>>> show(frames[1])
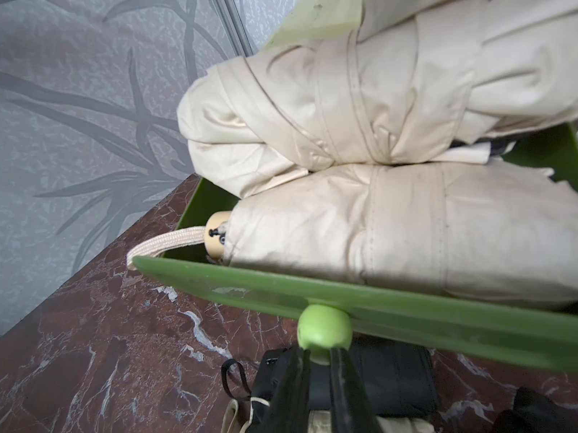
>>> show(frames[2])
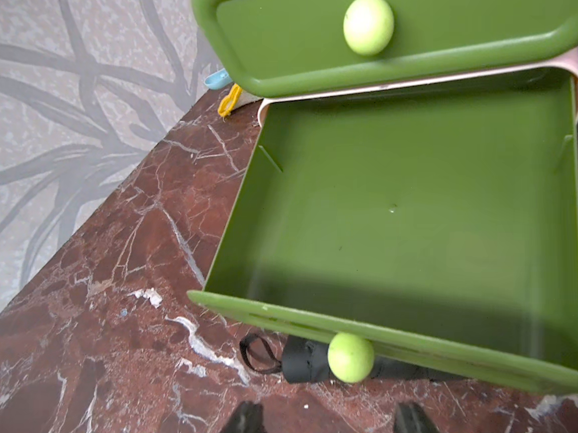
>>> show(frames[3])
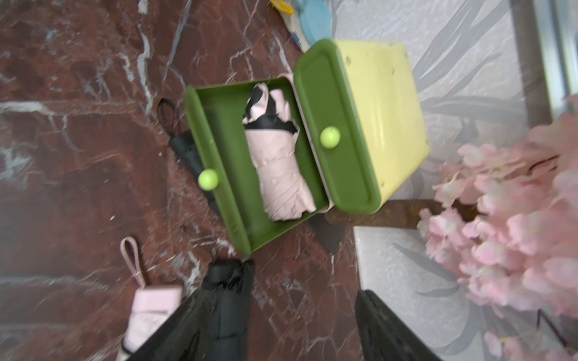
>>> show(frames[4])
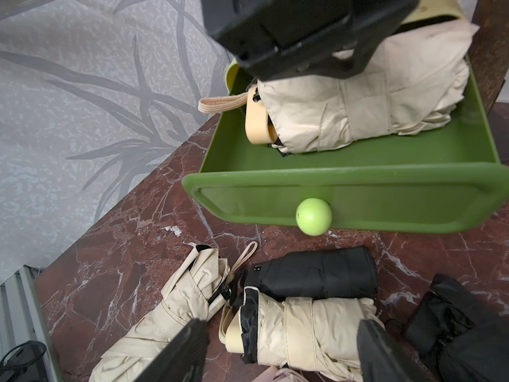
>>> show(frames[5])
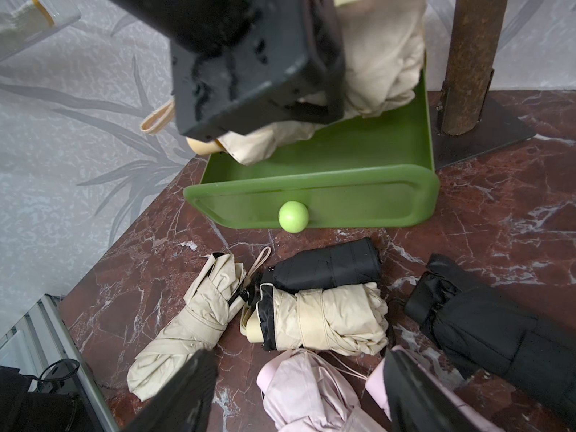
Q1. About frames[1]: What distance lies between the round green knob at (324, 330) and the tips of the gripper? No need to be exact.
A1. 13 millimeters

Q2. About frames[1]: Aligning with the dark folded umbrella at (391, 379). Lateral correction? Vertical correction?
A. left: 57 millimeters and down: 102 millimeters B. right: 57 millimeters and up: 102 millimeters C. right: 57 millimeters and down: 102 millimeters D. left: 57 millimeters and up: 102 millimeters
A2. C.

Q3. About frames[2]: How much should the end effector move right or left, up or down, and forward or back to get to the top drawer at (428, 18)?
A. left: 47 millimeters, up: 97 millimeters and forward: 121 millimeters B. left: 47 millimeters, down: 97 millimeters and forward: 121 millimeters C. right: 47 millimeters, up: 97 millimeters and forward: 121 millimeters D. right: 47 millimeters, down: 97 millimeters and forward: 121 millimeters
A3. C.

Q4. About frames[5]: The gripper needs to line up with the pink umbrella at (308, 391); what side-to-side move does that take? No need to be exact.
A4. right: 9 millimeters

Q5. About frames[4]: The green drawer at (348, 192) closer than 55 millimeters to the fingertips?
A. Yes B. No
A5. B.

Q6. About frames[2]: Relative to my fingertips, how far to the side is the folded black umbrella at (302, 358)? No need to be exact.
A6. left: 18 millimeters

